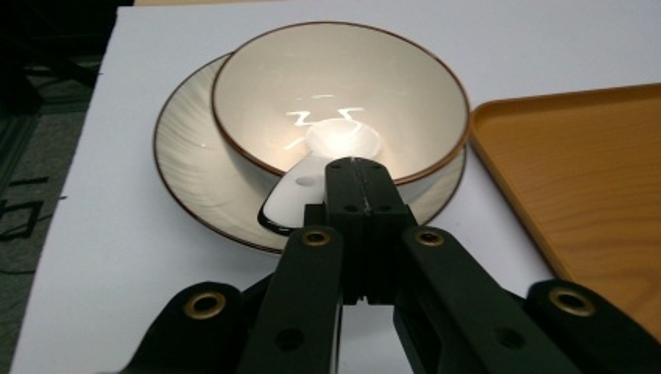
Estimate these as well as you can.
Need depth of the cream bowl at pixel (343, 94) from the camera. ~19.5 centimeters
So how far away from us is the cream plate at pixel (190, 167) in this picture? ~19.5 centimeters
Please identify which of pixel (42, 112) and pixel (354, 189) is nearest the camera. pixel (354, 189)
At what distance from the camera does the wooden tray at pixel (593, 179) appear? ~22.1 centimeters
Using depth, how far is the cream bowl at pixel (343, 94) from the wooden tray at pixel (593, 179)? ~17.4 centimeters
Find the depth of pixel (485, 123). ~25.0 centimeters
What's the depth to pixel (228, 215)? ~17.9 centimeters
